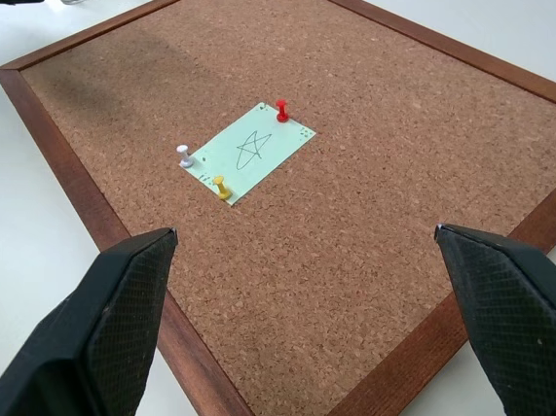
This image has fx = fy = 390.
Depth reading at the spot at pixel (374, 102) (meters)? Format: JSON
Answer: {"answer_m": 0.259}
how far away is the spot at pixel (485, 74) from the camera in this shot
Measure in meters. Format: JSON
Answer: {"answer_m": 0.270}
Is the distance from the camera to the spot at pixel (18, 206) smaller than the distance from the camera to the spot at pixel (98, 299)? Format: JSON
Answer: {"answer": false}
How long would a straight line from the spot at pixel (544, 101) to the spot at pixel (411, 25) be (meters)? Format: JSON
Answer: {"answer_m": 0.119}
What is the distance between the camera and the spot at pixel (379, 36) (meters)? Format: JSON
Answer: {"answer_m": 0.305}
Tell me if the spot at pixel (411, 25) is farther away than the spot at pixel (544, 101). Format: JSON
Answer: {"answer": true}
